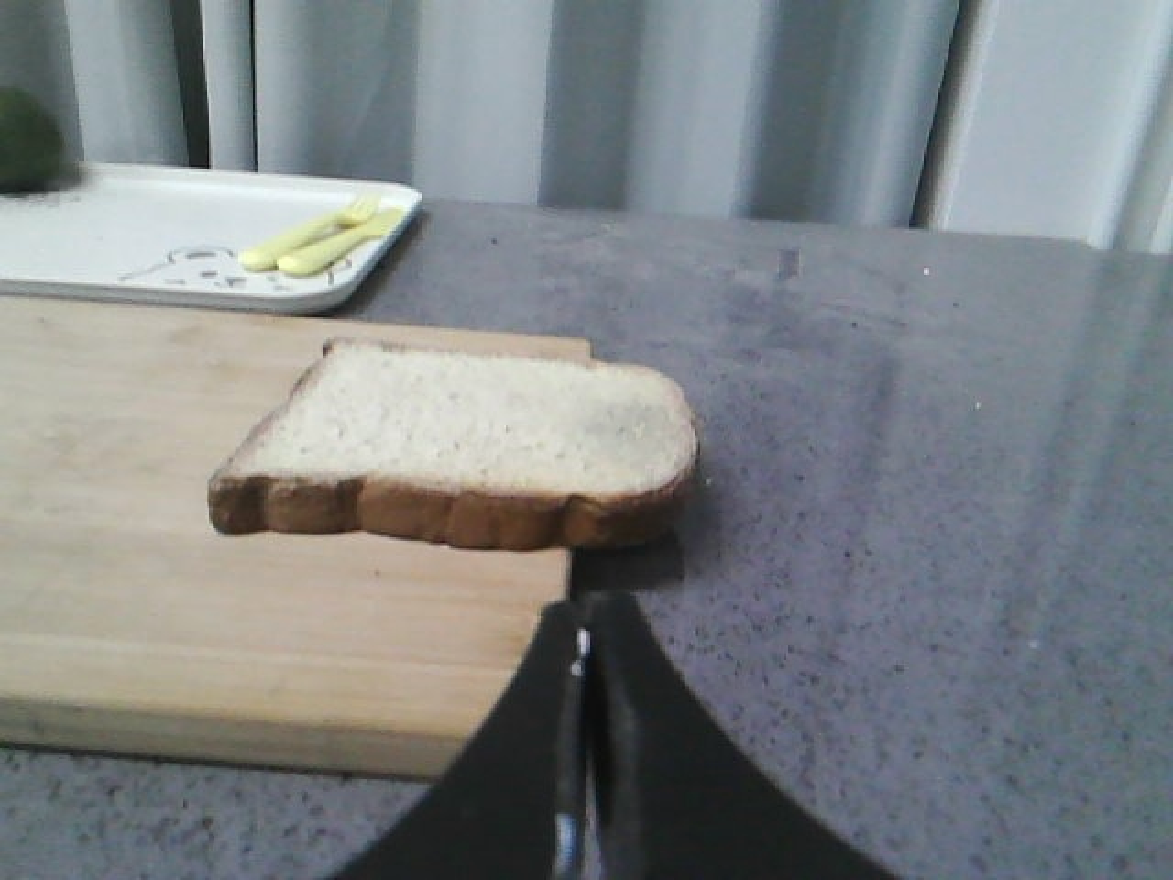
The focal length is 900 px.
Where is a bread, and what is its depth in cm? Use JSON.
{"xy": [462, 450], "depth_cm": 27.7}
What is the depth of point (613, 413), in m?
0.304
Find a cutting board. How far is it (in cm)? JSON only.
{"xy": [165, 637], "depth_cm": 21.7}
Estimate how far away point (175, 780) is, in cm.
20.1
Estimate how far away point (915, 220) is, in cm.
76.3
